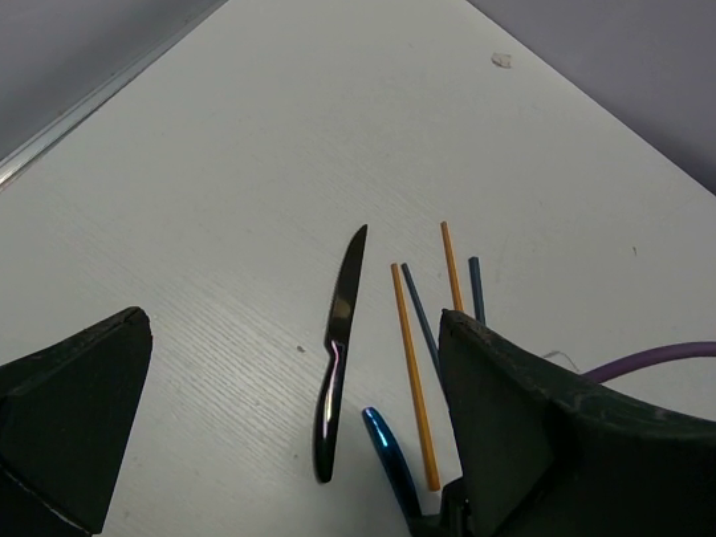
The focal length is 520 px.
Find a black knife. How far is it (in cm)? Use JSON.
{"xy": [342, 306], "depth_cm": 43.3}
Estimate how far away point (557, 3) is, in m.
0.58
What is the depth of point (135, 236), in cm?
40.5
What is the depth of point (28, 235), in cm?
38.1
